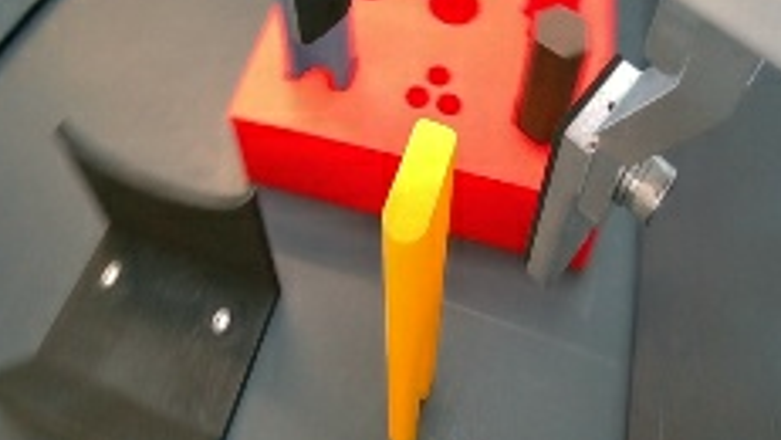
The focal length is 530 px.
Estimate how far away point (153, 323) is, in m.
0.309
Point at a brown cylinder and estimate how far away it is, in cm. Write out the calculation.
Pixel: (559, 49)
Endpoints: (528, 70), (574, 80)
Size in pixels = sqrt((574 - 528)^2 + (80 - 70)^2) = 47 px
Actual size: about 2.5 cm
Depth = focal length * actual size / size in pixels = 530 * 2.5 / 47 = 28.2 cm
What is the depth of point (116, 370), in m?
0.296
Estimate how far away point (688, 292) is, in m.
0.290
